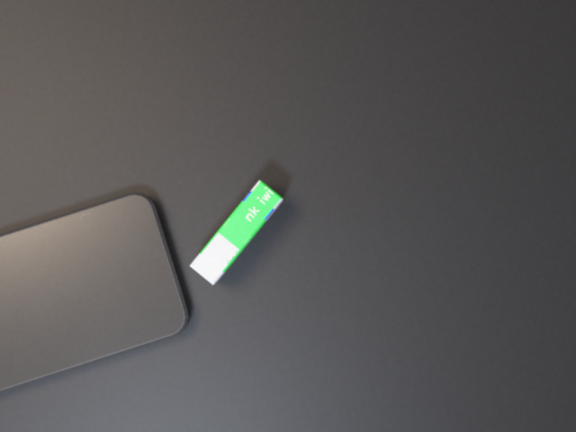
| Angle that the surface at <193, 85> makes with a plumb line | 90° |
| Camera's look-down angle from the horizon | 87° |
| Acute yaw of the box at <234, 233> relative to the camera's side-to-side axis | 51° |
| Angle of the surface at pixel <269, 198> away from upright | 90° |
